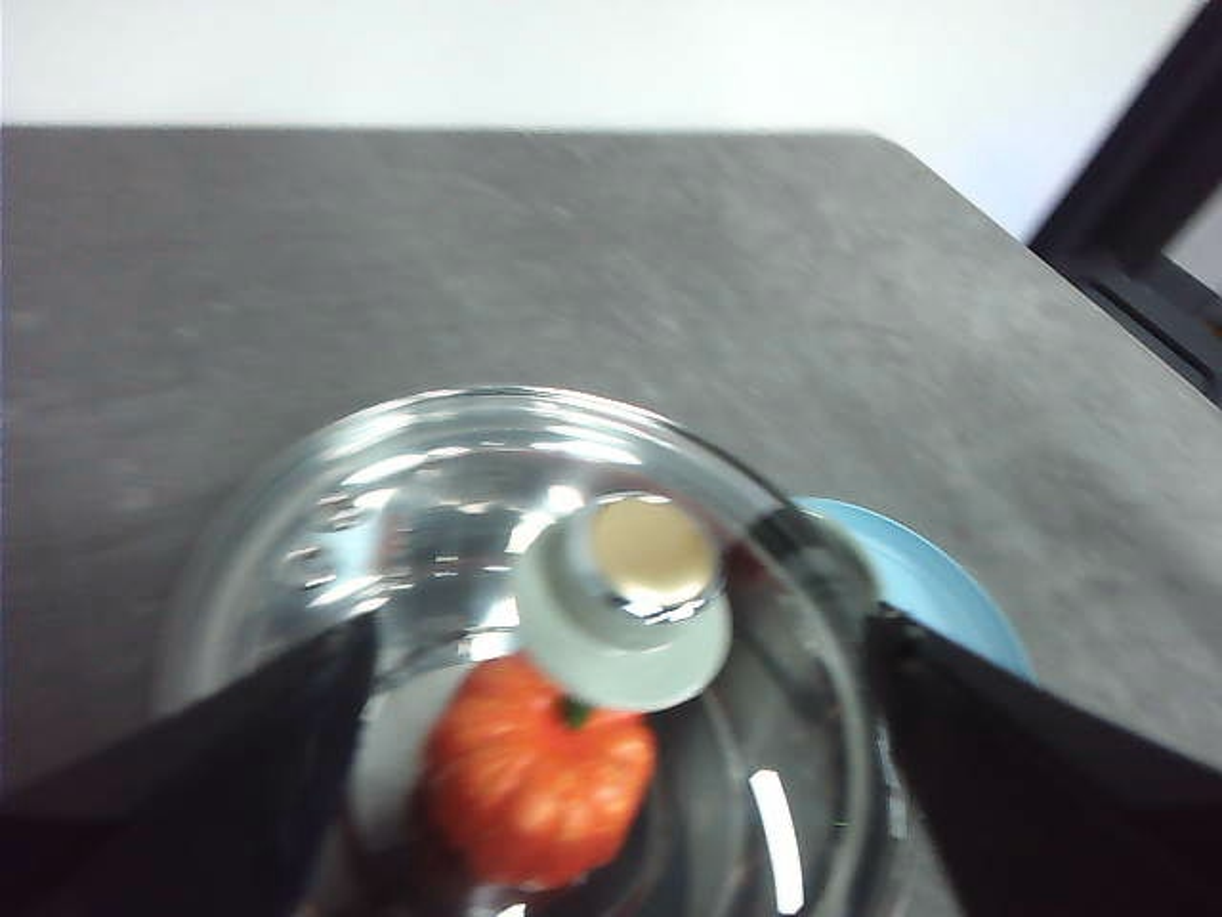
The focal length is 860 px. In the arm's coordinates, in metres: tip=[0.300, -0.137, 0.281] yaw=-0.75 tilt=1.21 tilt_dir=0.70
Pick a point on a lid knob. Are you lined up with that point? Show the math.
Lid knob: at (627, 598)
Going straight down, the gripper lands: below the image
Error right in the image ~ 0.022 m
Error up in the image ~ 0.066 m
Image right, in the arm's axes = (cos(yaw), sin(yaw)) = (cos(-0.75), sin(-0.75)) = (0.732, -0.682)
Image up, in the arm's axes = (-sin(yaw), cos(yaw)) = (0.682, 0.732)
Move = error right * image right + error up * image up = 0.022 * (0.732, -0.682) + 0.066 * (0.682, 0.732) = (0.061, 0.033) m
Goal = tip + move = (0.300, -0.137) + (0.061, 0.033) = (0.361, -0.104) m
Distance to move = sqrt(0.061**2 + 0.033**2) = 0.069 m
Lined up (within 0.02 m)? 0.069 >= 0.02, so no
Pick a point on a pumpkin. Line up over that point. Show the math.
Pumpkin: at (535, 768)
Going straight down, the gripper lands: below the image
Error right in the image ~ 0.014 m
Error up in the image ~ 0.055 m
Image right, in the arm's axes = (cos(yaw), sin(yaw)) = (cos(-0.75), sin(-0.75)) = (0.732, -0.682)
Image up, in the arm's axes = (-sin(yaw), cos(yaw)) = (0.682, 0.732)
Move = error right * image right + error up * image up = 0.014 * (0.732, -0.682) + 0.055 * (0.682, 0.732) = (0.048, 0.031) m
Goal = tip + move = (0.300, -0.137) + (0.048, 0.031) = (0.348, -0.106) m
Distance to move = sqrt(0.048**2 + 0.031**2) = 0.057 m
Lined up to begin with (within 0.02 m)? 0.057 >= 0.02, so no
